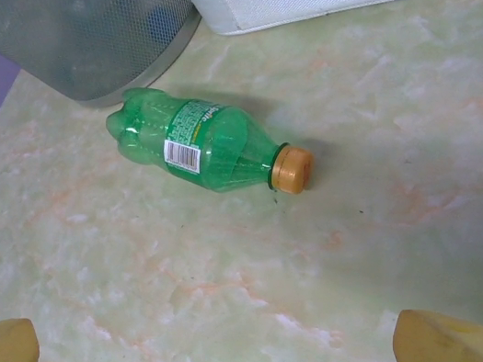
Operator: What's the distance from the claw tips to the orange-capped green plastic bottle (cm)?
Robot: 15.6 centimeters
